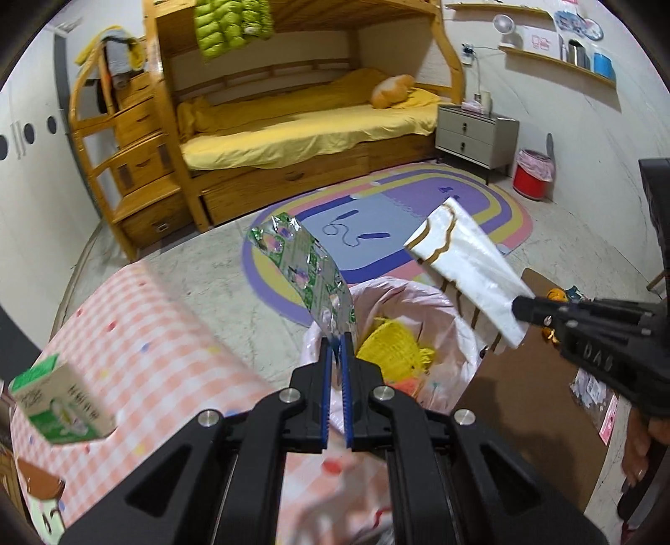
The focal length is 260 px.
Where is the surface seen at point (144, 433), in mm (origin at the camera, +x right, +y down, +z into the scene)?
(-163, 129, 148)

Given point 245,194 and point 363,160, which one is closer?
point 245,194

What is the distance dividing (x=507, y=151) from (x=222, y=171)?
1688 millimetres

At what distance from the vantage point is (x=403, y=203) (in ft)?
3.866

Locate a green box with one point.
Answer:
(59,403)

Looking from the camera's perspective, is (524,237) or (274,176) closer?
(524,237)

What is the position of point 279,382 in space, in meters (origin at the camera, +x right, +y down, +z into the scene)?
(-0.139, 0.255, 0.620)

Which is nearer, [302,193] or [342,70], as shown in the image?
[302,193]

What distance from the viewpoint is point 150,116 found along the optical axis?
3.667 feet

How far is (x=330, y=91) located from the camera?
6.313 ft

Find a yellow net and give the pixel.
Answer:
(394,348)

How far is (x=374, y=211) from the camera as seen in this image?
1.138m

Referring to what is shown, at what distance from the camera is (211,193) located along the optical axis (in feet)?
3.535

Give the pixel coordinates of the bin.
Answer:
(457, 319)

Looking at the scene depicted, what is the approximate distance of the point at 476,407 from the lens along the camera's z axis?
10.29 inches

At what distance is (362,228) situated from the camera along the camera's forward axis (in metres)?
1.050

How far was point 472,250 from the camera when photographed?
17.7cm

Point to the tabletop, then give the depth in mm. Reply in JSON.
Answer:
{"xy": [159, 336], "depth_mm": 229}

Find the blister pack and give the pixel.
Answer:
(302, 268)

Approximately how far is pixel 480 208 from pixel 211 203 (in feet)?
4.399

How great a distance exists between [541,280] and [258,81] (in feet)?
8.729

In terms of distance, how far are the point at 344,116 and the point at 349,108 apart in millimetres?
420
